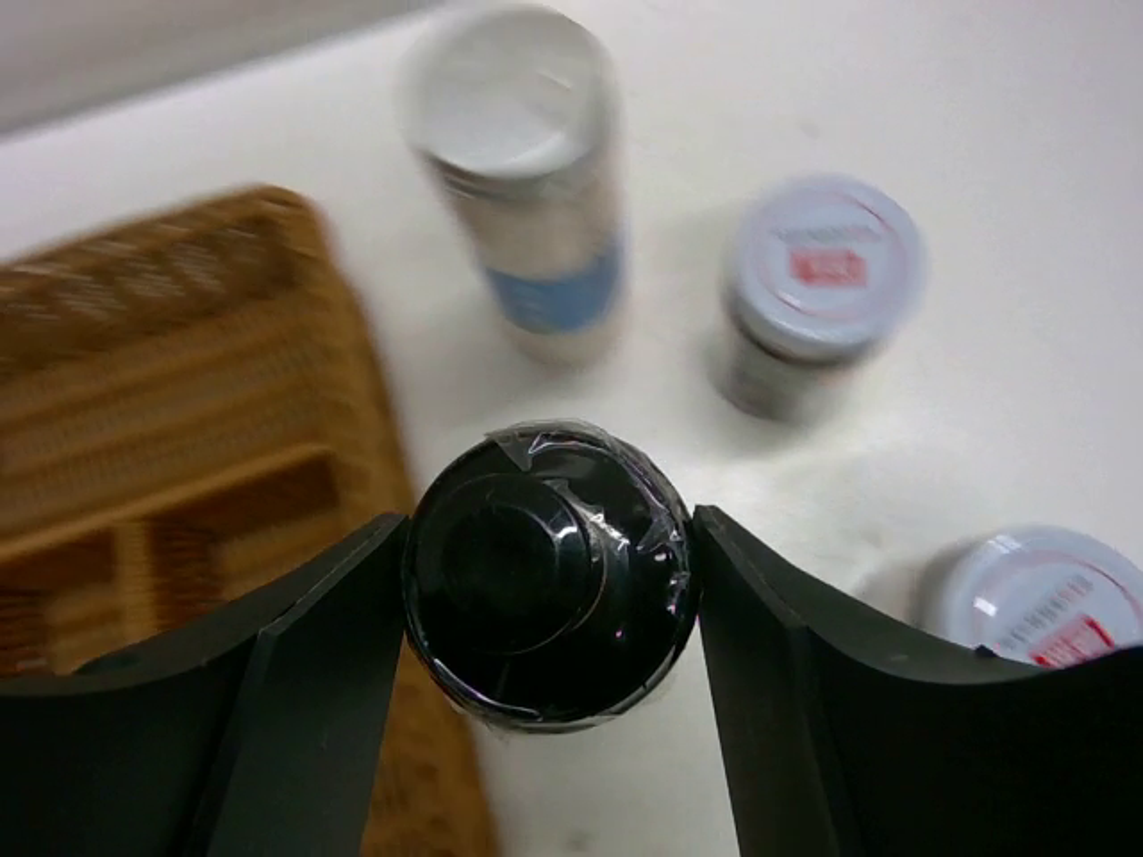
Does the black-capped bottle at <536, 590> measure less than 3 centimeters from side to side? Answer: no
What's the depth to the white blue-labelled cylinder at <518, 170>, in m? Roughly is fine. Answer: Roughly 0.19 meters from the viewpoint.
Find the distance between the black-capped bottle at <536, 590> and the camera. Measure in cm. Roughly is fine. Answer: Roughly 11 centimeters from the viewpoint.
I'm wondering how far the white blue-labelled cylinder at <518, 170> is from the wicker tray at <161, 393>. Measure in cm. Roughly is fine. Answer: That's roughly 24 centimeters.
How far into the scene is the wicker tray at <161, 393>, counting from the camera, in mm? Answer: About 340 millimeters from the camera.
